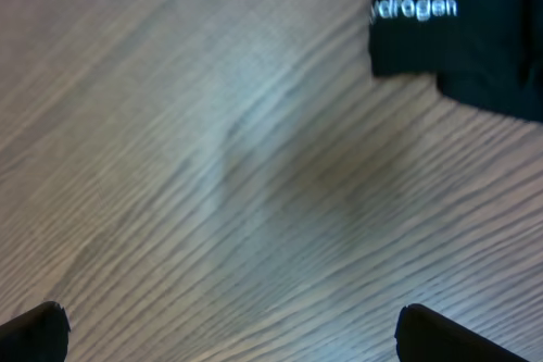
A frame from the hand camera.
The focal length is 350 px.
> Is the black T-shirt at pixel column 478, row 48 leftward or rightward of the gripper?
right
> How much farther forward along the tool axis is the black T-shirt at pixel column 478, row 48 than the fingertips (millimetres)? No need to be exact. Digits only.
129
> Does the hand have to go higher or lower in its camera image to point at the black T-shirt at pixel column 478, row 48?
up
